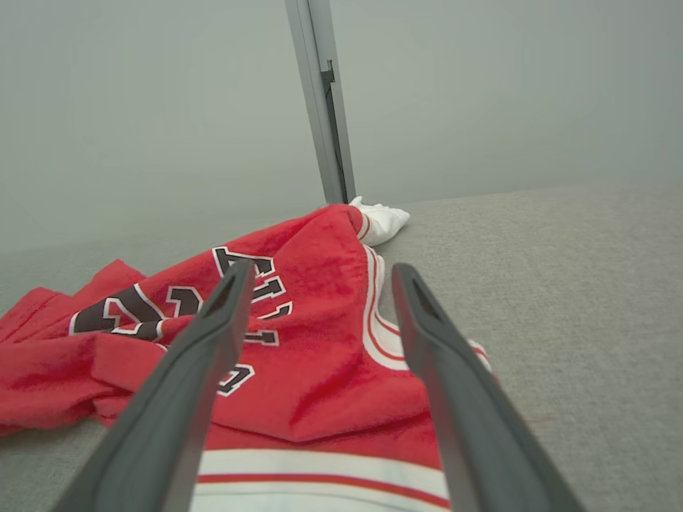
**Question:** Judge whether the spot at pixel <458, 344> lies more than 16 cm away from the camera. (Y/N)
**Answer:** N

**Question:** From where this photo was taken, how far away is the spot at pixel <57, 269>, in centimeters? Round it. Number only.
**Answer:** 40

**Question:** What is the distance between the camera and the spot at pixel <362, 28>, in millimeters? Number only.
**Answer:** 540

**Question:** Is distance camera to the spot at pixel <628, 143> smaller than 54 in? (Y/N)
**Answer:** Y

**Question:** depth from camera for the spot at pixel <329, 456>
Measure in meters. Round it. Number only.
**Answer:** 0.16

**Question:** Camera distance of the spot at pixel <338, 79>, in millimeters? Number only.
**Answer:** 586

